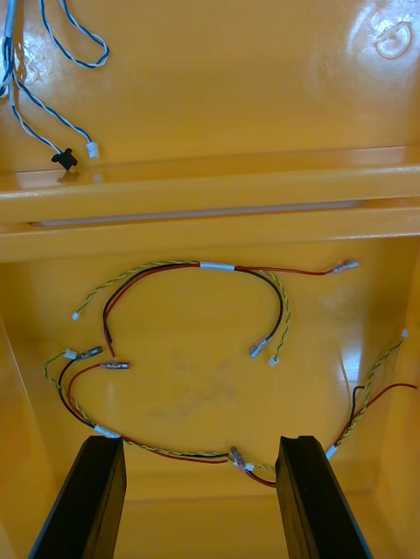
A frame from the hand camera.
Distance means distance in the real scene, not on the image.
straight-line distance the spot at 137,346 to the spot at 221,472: 15.2 cm
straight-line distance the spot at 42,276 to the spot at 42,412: 12.6 cm
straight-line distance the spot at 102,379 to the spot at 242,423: 12.3 cm
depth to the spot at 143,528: 31.0 cm
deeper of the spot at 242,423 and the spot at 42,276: the spot at 242,423
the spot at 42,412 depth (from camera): 28.8 cm
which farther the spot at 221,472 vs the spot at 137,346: the spot at 221,472
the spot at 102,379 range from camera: 27.4 cm
